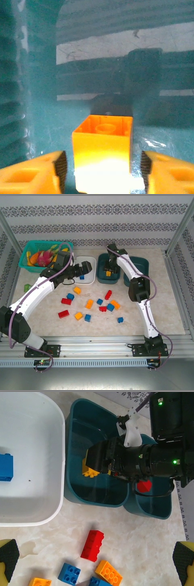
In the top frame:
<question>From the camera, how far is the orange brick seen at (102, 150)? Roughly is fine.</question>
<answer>approximately 0.08 m</answer>
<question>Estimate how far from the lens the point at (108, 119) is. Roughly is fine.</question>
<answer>approximately 0.10 m</answer>
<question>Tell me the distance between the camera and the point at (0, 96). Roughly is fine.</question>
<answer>approximately 0.11 m</answer>
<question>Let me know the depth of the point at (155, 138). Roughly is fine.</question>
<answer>approximately 0.11 m</answer>
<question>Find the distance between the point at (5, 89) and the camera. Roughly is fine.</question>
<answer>approximately 0.11 m</answer>
